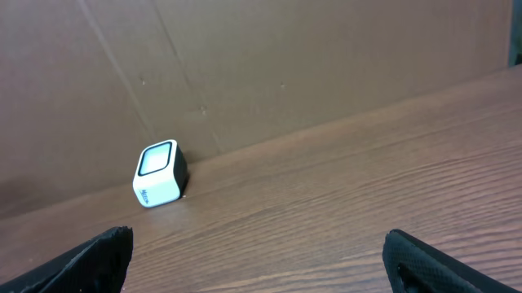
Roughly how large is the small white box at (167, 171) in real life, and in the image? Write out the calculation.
Actual size ≈ 11.2 cm
Edge pixels: (133, 182), (186, 165)
Size in pixels = sqrt((186 - 133)^2 + (182 - 165)^2) = 56 px
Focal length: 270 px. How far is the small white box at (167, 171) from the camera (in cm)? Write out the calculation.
Distance from the camera = focal length * actual size / size in pixels = 270 * 11.2 / 56 = 54.0 cm
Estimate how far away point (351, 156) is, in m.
0.460
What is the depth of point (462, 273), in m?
0.062
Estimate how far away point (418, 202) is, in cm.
32.2
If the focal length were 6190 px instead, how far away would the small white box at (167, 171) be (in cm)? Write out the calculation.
Distance from the camera = focal length * actual size / size in pixels = 6190 * 11.2 / 56 = 1238.0 cm
